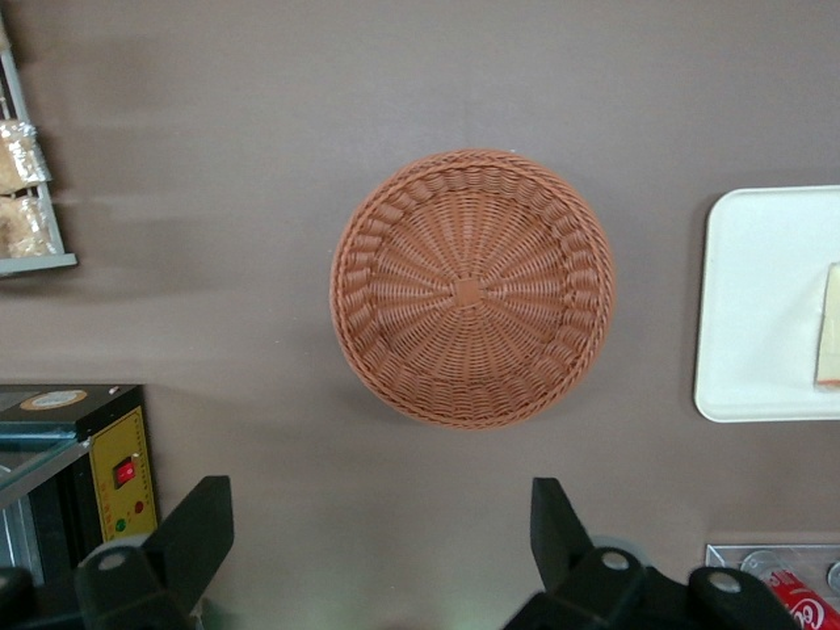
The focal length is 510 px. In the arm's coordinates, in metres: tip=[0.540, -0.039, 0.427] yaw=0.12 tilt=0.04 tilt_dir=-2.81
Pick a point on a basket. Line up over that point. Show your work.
Basket: at (473, 290)
Where the gripper would land: (426, 303)
Gap right in the image: about 0.051 m
Gap up in the image: about 0.014 m
Image right, in the arm's axes = (cos(yaw), sin(yaw)) = (cos(0.12), sin(0.12)) = (0.993, 0.120)
Image up, in the arm's axes = (-sin(yaw), cos(yaw)) = (-0.120, 0.993)
Move = gap right * image right + gap up * image up = 0.051 * (0.993, 0.120) + 0.014 * (-0.120, 0.993) = (0.049, 0.020) m
New position = tip + move = (0.540, -0.039) + (0.049, 0.020) = (0.589, -0.019) m
Distance to move = sqrt(0.049^2 + 0.020^2) = 0.053 m
Lined up already (within 0.02 m)? 0.053 >= 0.02, so no
